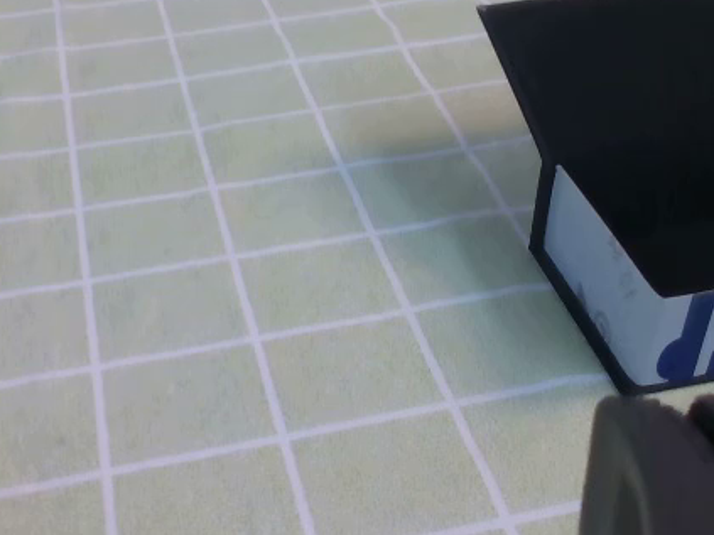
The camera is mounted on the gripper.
* **pixel (378, 73) distance from lens:** 42 centimeters
* **depth reading for pixel (162, 313):** 31 centimeters
* **pixel (284, 97) z-depth:** 41 centimeters
* **distance from camera to pixel (694, 392):** 29 centimeters
